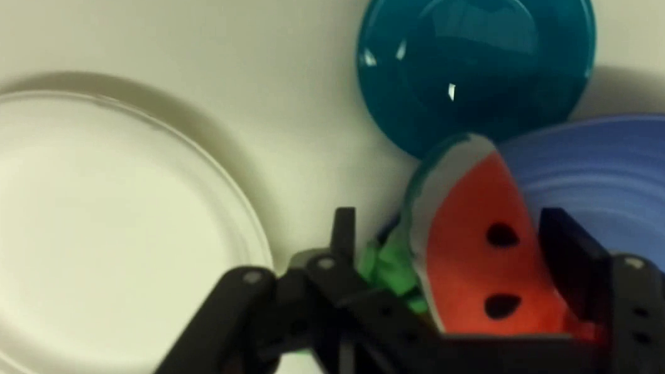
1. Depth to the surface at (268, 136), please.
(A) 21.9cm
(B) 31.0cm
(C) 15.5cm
(A)
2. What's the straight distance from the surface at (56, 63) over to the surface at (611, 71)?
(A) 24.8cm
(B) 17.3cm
(A)
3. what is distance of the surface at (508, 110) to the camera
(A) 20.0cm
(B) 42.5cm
(A)
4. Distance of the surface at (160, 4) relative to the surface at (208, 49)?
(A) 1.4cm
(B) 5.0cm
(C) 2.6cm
(C)
